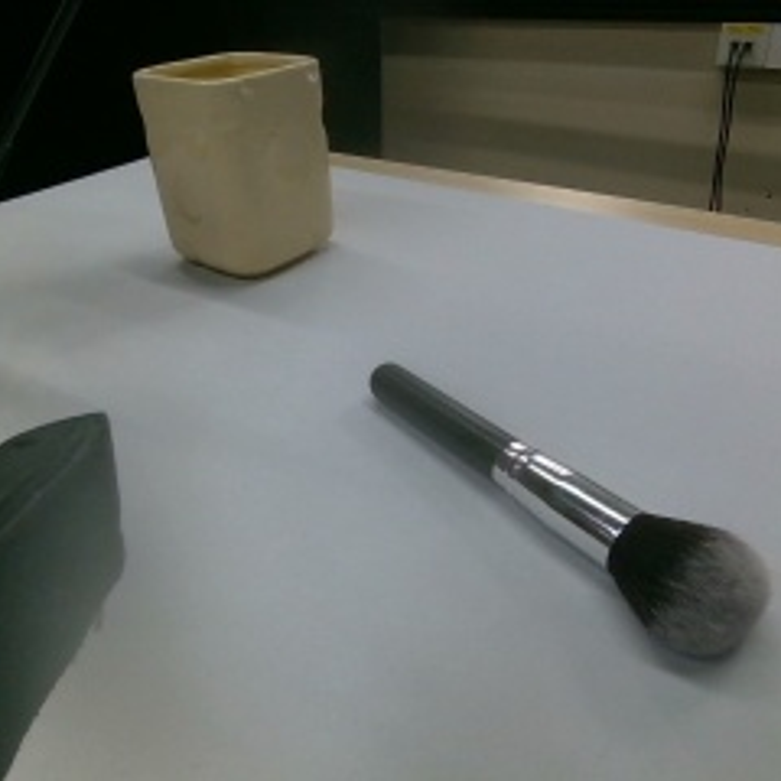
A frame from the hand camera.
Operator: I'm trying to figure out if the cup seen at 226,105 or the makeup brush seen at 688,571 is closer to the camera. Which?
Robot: makeup brush
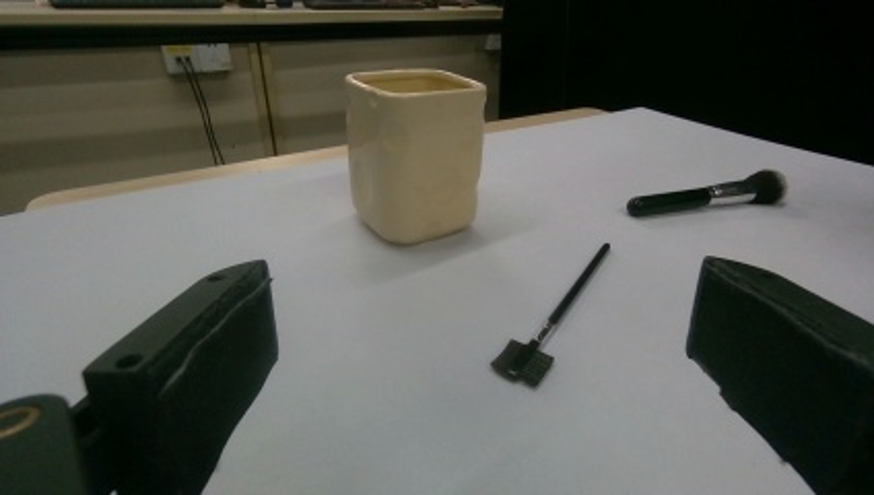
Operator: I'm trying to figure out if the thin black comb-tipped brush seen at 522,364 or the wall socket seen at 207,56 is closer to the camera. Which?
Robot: thin black comb-tipped brush
